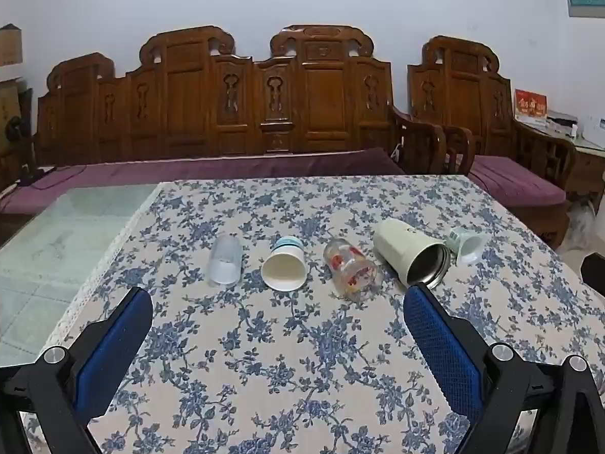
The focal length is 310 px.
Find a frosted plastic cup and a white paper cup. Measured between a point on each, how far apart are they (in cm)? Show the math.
Frosted plastic cup: pixel (225, 261), depth ~ 49.7 cm
White paper cup: pixel (285, 265), depth ~ 47.6 cm
Difference in the image plane ~ 9.7 cm
Depth difference = 49.7 - 47.6 = 2.1 cm
Straight-line distance = sqrt(difference in the image plane**2 + depth difference**2) = sqrt(9.7**2 + 2.1**2) = 9.9 cm
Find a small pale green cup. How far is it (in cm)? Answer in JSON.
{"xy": [466, 244], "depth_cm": 50.4}
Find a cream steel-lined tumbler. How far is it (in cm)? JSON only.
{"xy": [412, 258], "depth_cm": 43.0}
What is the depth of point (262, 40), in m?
1.452
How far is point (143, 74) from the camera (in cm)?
148.3
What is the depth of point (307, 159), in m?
1.421
